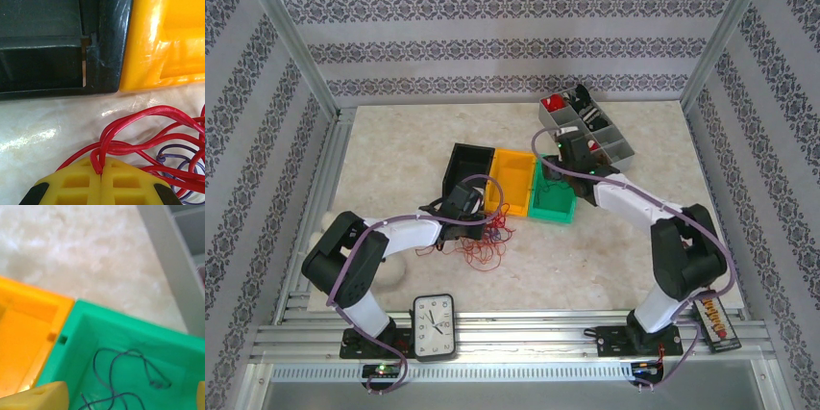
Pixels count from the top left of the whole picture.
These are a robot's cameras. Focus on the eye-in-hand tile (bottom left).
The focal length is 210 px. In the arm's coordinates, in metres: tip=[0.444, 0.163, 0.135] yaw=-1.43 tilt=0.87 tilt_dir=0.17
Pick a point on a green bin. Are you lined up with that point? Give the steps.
Green bin: pixel (136, 328)
Where the gripper would land if it went straight down: (136, 399)
Offset right in the picture ≈ 0.003 m
Offset up in the picture ≈ 0.047 m
Picture right, in the arm's axes = (cos(yaw), sin(yaw)) = (cos(-1.43), sin(-1.43)) = (0.140, -0.990)
Picture up, in the arm's axes = (-sin(yaw), cos(yaw)) = (0.990, 0.140)
Move = offset right · picture right + offset up · picture up = 0.003 · (0.140, -0.990) + 0.047 · (0.990, 0.140) = (0.047, 0.004) m
Goal = tip + move = (0.444, 0.163) + (0.047, 0.004) = (0.491, 0.167) m
Distance to move = √(0.047² + 0.004²) = 0.047 m
Lined up (within 0.02 m)? 0.047 ≥ 0.02, so no
